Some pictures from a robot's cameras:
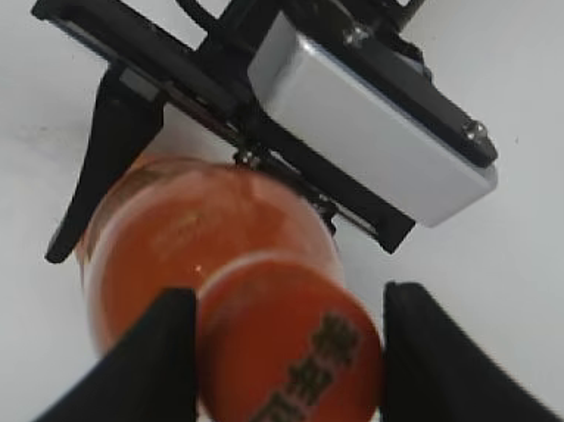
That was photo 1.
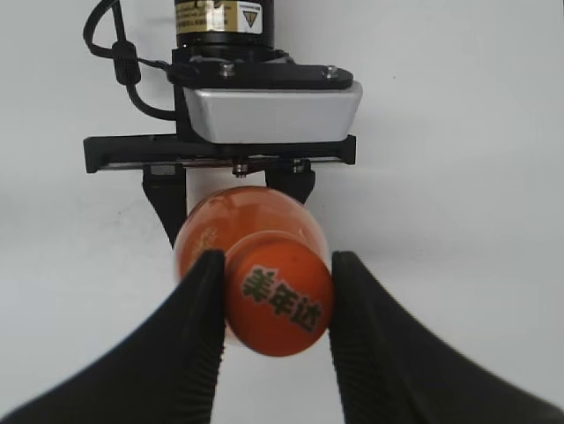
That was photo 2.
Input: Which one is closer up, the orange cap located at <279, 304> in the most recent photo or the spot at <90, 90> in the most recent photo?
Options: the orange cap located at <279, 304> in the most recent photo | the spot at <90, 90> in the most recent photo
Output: the orange cap located at <279, 304> in the most recent photo
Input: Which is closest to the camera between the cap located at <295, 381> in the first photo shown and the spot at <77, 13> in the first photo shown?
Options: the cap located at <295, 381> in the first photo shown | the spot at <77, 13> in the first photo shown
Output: the cap located at <295, 381> in the first photo shown
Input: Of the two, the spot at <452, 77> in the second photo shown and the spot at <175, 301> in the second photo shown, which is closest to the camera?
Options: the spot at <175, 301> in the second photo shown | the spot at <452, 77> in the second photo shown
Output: the spot at <175, 301> in the second photo shown
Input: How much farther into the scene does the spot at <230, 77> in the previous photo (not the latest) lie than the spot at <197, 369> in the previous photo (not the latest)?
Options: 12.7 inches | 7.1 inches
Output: 7.1 inches
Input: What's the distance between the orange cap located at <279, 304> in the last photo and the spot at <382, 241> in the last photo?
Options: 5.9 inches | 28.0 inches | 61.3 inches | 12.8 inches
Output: 12.8 inches
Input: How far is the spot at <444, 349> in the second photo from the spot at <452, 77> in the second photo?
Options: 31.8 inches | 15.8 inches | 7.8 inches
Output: 15.8 inches
